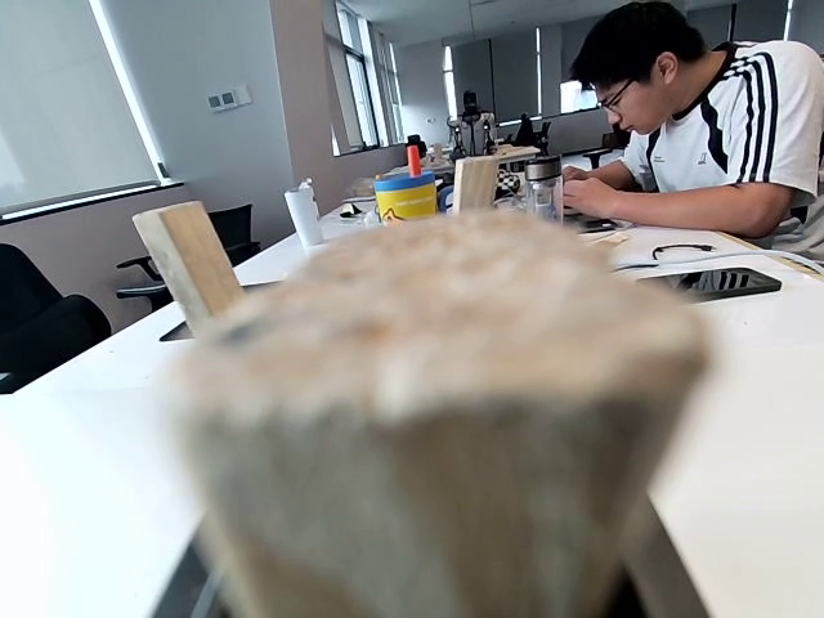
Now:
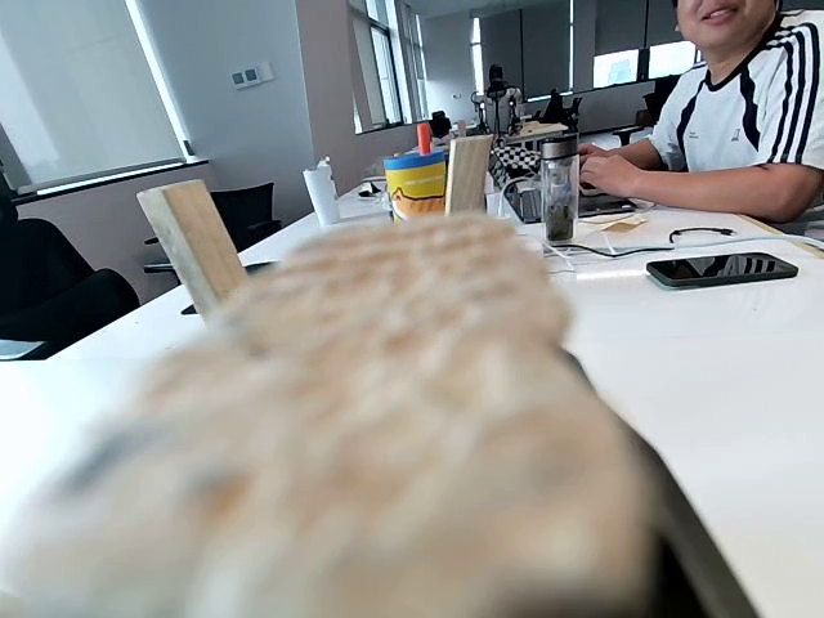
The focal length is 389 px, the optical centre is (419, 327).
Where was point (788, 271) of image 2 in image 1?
[772, 284]
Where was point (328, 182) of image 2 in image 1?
[311, 203]
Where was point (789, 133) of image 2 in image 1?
[755, 154]
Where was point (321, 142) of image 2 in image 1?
[300, 164]
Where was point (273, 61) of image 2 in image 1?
[250, 84]
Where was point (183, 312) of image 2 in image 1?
[161, 338]
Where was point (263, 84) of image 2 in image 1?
[240, 107]
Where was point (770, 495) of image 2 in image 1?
[790, 511]
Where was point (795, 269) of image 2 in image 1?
[778, 283]
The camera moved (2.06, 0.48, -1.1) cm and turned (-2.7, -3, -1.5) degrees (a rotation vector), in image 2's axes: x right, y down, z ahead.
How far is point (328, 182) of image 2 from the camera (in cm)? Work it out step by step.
Same point in image 1: (311, 203)
Lens distortion: small
With the camera's turn undone = (311, 203) rotated by (2.7, 3, 1.5) degrees = (335, 182)
Shift in x = 335 - 328 = 7 px, too small to triangulate
Estimated depth ≈ 116.9 cm
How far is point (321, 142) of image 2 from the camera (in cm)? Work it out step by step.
Same point in image 1: (300, 164)
Lens distortion: small
With the camera's turn undone = (300, 164) rotated by (2.7, 3, 1.5) degrees = (324, 142)
Shift in x = 324 - 321 = 3 px, too small to triangulate
Estimated depth ≈ 216.3 cm
